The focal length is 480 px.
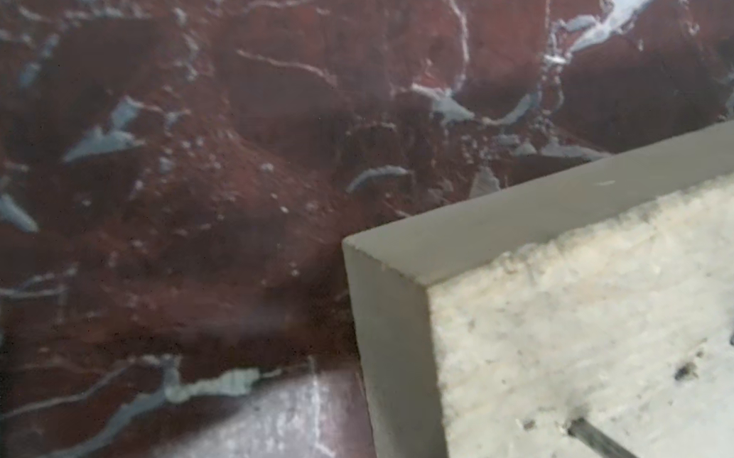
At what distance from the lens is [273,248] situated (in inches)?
4.32

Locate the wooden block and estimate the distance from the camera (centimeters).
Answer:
(632,310), 10.7 centimeters

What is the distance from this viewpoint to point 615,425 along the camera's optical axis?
0.11m

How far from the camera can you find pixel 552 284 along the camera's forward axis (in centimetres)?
9.5

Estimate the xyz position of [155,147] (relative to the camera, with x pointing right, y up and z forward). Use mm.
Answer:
(-43, 16, 96)

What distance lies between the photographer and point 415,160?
0.12m

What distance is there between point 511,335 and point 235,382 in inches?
2.46

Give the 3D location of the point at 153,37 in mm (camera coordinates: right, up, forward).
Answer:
(-42, 36, 92)

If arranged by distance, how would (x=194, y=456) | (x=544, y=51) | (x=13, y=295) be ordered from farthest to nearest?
(x=544, y=51) → (x=194, y=456) → (x=13, y=295)

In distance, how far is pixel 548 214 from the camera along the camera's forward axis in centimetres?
10.9

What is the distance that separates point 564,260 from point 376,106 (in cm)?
5.3

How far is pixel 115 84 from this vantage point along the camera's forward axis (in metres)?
0.09

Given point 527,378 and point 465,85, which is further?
point 465,85

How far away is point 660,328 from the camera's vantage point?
11.2cm

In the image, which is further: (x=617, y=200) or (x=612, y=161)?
(x=612, y=161)

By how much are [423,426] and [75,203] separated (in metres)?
0.08

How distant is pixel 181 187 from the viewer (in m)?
0.10

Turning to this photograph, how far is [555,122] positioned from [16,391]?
0.14m
